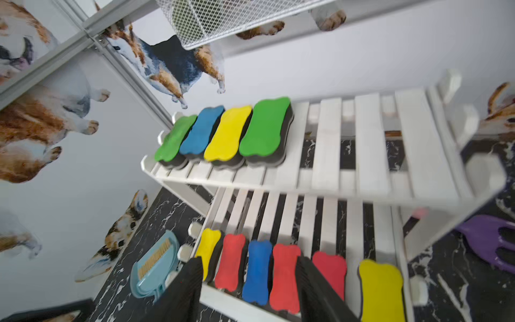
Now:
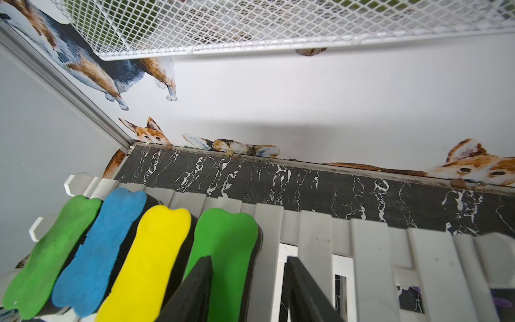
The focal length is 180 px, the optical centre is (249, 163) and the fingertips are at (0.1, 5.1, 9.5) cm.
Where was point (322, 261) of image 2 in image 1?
[334, 119]
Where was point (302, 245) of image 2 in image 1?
[322, 116]
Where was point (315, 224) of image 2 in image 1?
[330, 105]
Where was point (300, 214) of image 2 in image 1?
[321, 103]
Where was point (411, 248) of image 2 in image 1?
[395, 102]
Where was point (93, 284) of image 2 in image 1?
[200, 142]
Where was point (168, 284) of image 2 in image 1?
[241, 133]
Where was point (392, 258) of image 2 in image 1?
[381, 109]
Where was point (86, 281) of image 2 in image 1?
[196, 141]
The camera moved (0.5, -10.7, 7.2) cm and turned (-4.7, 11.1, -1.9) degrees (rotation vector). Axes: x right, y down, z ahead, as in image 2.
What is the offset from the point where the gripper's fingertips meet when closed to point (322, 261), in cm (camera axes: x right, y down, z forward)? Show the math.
Same point in image 1: (334, 119)
Lens distortion: small
Without the rotation = (334, 119) rotated by (4.7, -11.1, 1.9) degrees = (297, 109)
Shift in y = 109 - 261 = -152 px
Pixels from centre = 109 - 163 = -54 px
Depth = (focal length * move down - pixels from centre * move ahead) / shift = (180 * (-10.7) - (-54) * 7.2) / (-152) = (-1926 - (-388.8)) / (-152) = -1537.2 / (-152) = 10.1 cm
Right of the camera ~ 4.1 cm
Down from the camera ~ 5.1 cm
Offset = (right, down, depth) - fingertips = (4.1, 5.1, 10.1) - (0.1, 5.1, 9.5) = (4.0, 0.0, 0.6) cm
Between the fingers? maybe
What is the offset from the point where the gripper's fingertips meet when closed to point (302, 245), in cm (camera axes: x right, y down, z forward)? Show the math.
Same point in image 1: (322, 116)
Lens distortion: small
Without the rotation = (322, 116) rotated by (4.7, -11.1, 1.9) degrees = (287, 105)
Shift in y = 105 - 245 = -140 px
Pixels from centre = 105 - 163 = -58 px
Depth = (focal length * move down - pixels from centre * move ahead) / shift = (180 * (-10.7) - (-58) * 7.2) / (-140) = (-1926 - (-417.6)) / (-140) = -1508.4 / (-140) = 10.8 cm
Right of the camera ~ 3.2 cm
Down from the camera ~ 4.6 cm
Offset = (right, down, depth) - fingertips = (3.2, 4.6, 10.8) - (0.1, 5.1, 9.5) = (3.1, -0.5, 1.3) cm
Between the fingers? maybe
